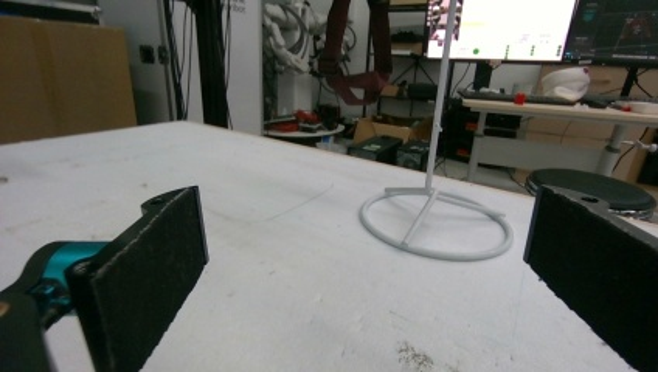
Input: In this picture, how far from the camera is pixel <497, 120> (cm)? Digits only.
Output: 245.2
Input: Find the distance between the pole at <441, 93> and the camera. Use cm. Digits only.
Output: 27.9
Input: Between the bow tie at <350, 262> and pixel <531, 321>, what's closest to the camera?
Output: can't see any bow tie
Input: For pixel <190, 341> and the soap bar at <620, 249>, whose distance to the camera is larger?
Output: not in this picture
